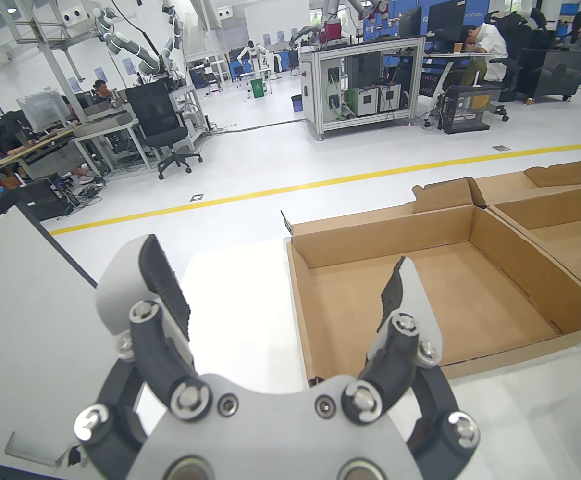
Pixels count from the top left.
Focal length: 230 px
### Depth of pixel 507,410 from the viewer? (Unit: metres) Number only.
0.22

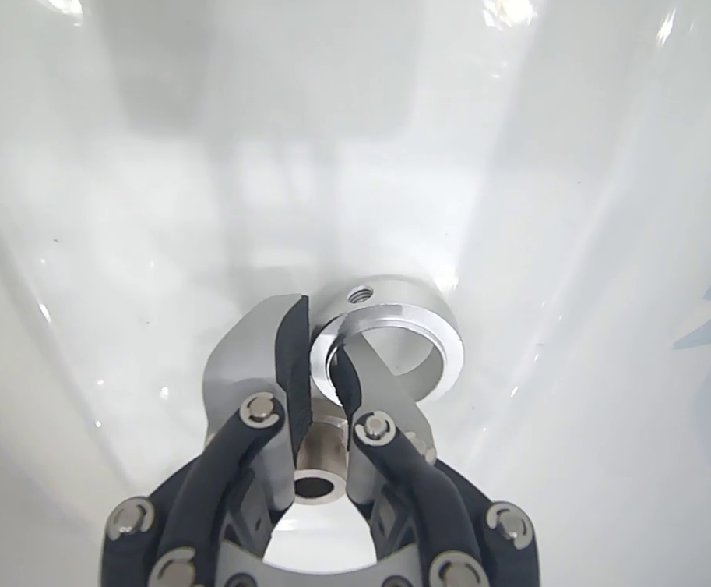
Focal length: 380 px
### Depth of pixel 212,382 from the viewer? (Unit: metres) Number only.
0.09

